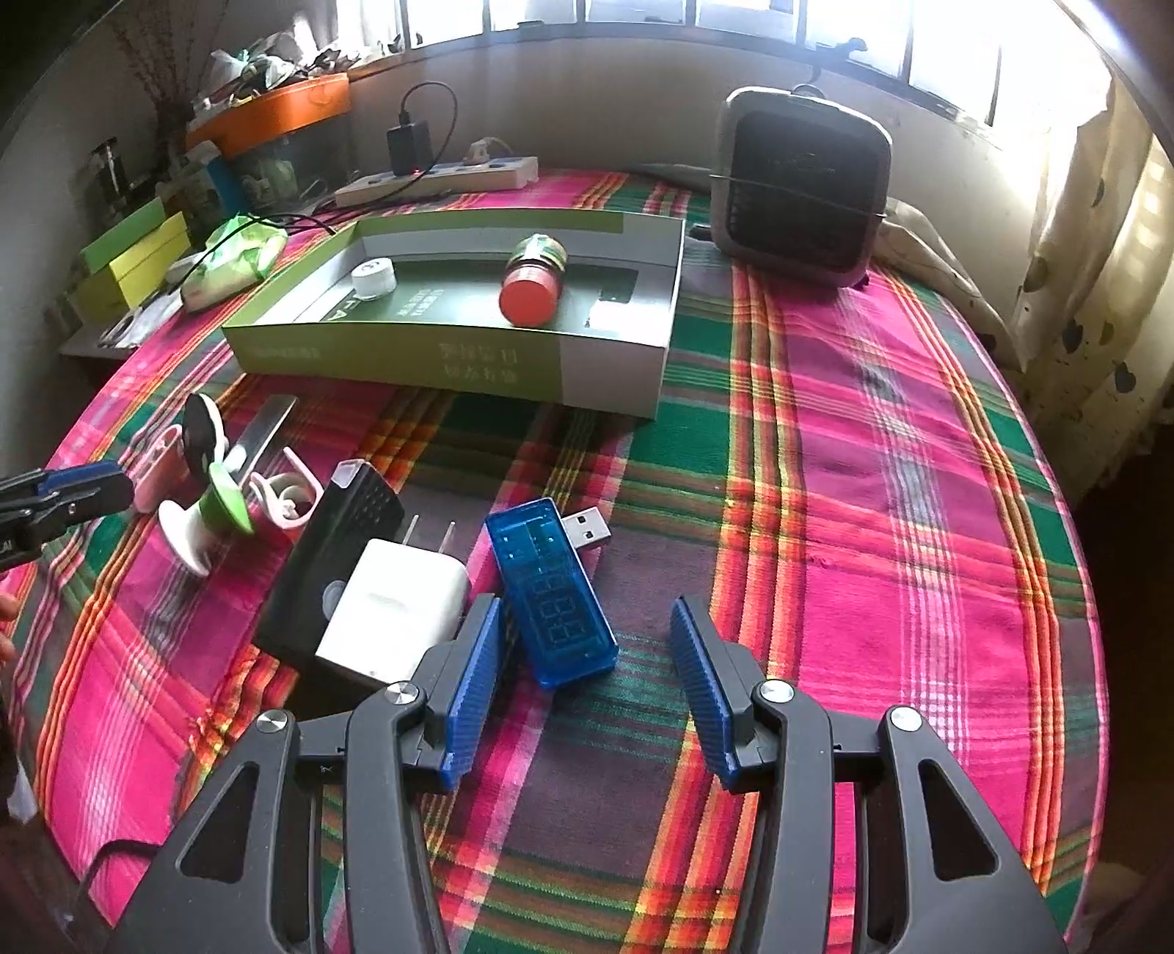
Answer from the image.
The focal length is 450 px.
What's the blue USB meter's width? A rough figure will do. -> I'd say 2 cm.
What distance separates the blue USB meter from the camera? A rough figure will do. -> It's 11 cm away.
